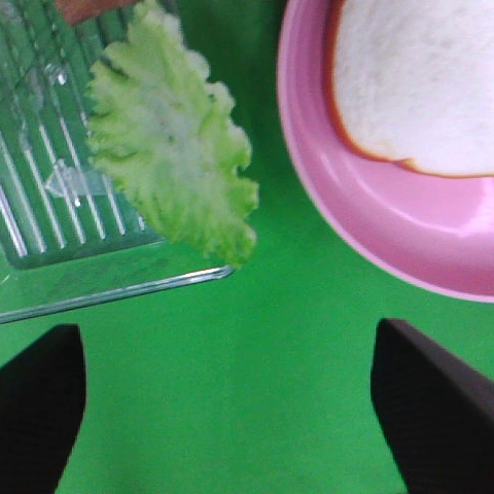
Which horizontal direction does the lettuce leaf take toward the white bread slice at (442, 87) in this image, right or left?
=> right
Which way must the lettuce leaf move to reach the pink plate at (473, 239), left or right?
=> right
Compared to the lettuce leaf, is the pink plate at (473, 239) down or up on screen?
=> down
To increase the distance from the white bread slice, which vertical direction in the image should the gripper take?
=> down
